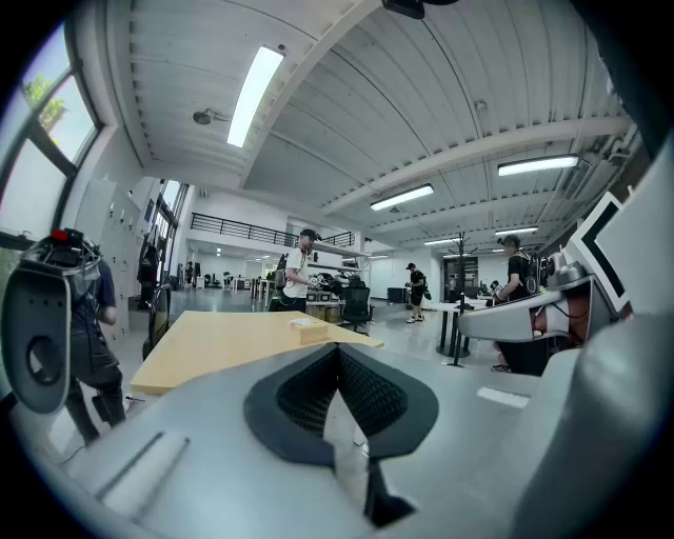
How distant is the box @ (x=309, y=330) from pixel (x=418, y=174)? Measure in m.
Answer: About 2.52 m
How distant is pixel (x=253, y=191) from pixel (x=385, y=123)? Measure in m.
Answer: About 2.53 m
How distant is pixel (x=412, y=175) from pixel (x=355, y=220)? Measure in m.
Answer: About 2.45 m
